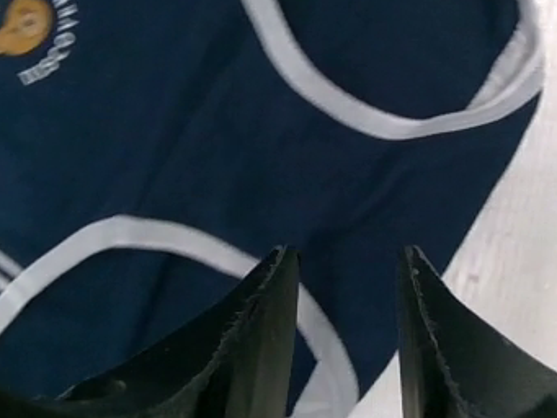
3D dist the spot at pixel (196, 348) to the spot at pixel (405, 40): 14.5 centimeters
the spot at pixel (366, 356) camera distance: 22.3 centimeters
the spot at pixel (206, 327) depth (from camera): 10.0 centimeters
the spot at pixel (118, 330) to the spot at pixel (366, 356) dist: 8.4 centimeters
distance from camera to the spot at pixel (335, 404): 22.8 centimeters
larger camera distance the spot at pixel (196, 348) or the spot at pixel (118, 330): the spot at pixel (118, 330)
estimated 3D distance, the spot at pixel (206, 327) to the spot at pixel (335, 404): 14.1 centimeters
